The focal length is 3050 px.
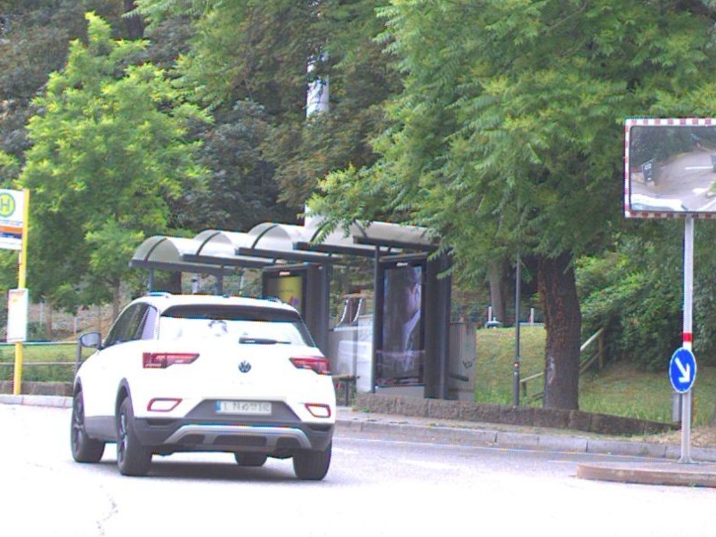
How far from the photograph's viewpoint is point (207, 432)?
81.3 ft

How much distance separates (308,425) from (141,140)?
1239 inches

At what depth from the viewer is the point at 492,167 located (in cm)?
3737

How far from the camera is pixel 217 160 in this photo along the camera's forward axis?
5680 centimetres

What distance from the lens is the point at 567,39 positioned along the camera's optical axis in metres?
34.1

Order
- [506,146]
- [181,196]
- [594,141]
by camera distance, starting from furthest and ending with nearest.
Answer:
[181,196] > [594,141] > [506,146]

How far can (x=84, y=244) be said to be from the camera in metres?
57.7

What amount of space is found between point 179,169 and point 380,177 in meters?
16.2

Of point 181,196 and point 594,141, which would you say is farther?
point 181,196

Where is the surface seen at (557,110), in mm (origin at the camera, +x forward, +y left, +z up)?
(33757, -2205, 1734)

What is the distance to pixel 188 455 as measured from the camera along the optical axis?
987 inches

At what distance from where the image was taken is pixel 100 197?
182ft

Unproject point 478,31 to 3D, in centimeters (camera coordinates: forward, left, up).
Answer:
(3334, -132, 257)

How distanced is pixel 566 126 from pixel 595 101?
50 centimetres

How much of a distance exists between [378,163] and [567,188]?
608 cm

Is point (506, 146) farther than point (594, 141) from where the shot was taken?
No

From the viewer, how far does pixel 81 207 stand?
2186 inches

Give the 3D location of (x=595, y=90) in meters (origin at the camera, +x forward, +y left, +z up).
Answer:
(33.37, -2.60, 1.94)

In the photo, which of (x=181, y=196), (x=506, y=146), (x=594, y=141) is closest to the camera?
(x=506, y=146)

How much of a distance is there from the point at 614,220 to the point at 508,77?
10.7 feet

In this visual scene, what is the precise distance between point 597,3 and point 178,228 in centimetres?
2506

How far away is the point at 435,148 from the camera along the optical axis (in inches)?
1554
